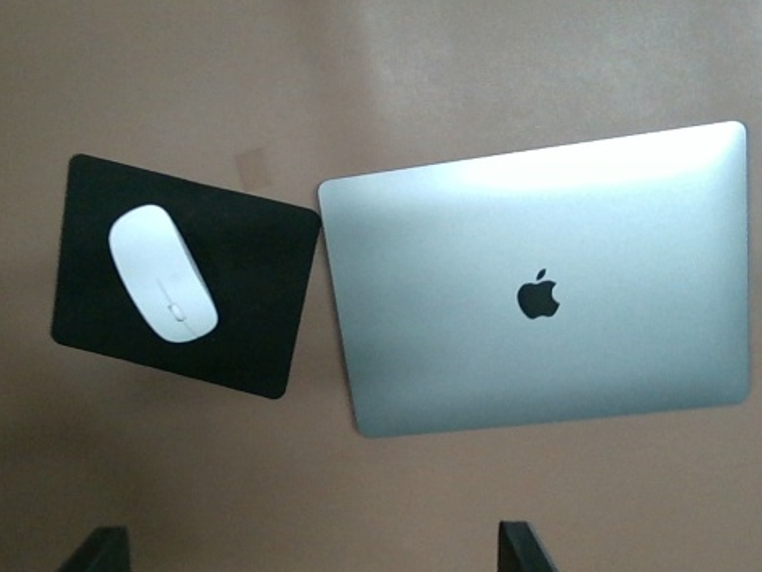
The gap between the jaw tips and the white mouse at pixel column 163, row 273 is about 35.7 centimetres.
